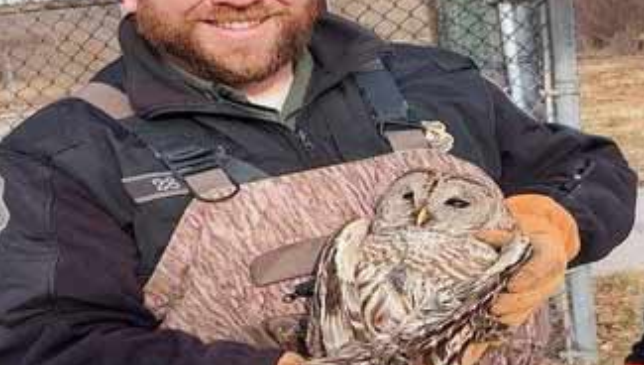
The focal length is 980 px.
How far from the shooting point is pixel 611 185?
2174mm

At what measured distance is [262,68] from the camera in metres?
1.99

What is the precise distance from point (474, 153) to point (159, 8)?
0.72 meters

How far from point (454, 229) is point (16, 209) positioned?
0.81m

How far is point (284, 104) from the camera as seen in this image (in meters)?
2.05

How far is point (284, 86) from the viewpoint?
208 cm

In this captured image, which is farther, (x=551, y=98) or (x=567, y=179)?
(x=551, y=98)

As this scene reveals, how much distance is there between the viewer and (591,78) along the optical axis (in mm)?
21358

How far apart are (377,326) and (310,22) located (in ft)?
2.49

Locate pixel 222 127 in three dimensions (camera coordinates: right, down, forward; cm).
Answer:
(-20, -11, 195)

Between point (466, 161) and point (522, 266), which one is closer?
point (522, 266)

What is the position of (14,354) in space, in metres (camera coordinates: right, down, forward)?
(-0.56, 0.31, 1.74)

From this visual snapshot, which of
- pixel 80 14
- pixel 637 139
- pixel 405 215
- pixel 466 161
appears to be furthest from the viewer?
pixel 637 139

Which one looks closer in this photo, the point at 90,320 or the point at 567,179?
the point at 90,320

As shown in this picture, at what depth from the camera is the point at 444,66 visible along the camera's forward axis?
224 centimetres

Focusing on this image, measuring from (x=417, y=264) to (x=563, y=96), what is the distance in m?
3.05

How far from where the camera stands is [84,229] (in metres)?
1.80

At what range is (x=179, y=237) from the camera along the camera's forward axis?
1.81 metres

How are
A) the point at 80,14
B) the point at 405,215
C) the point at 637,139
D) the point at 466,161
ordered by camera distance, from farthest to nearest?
1. the point at 637,139
2. the point at 80,14
3. the point at 466,161
4. the point at 405,215

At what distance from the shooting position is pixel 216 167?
185 centimetres

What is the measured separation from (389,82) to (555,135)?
433mm

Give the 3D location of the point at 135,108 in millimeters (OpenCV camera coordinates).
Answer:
(-365, -145, 1912)

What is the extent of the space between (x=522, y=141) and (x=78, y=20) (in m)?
2.76
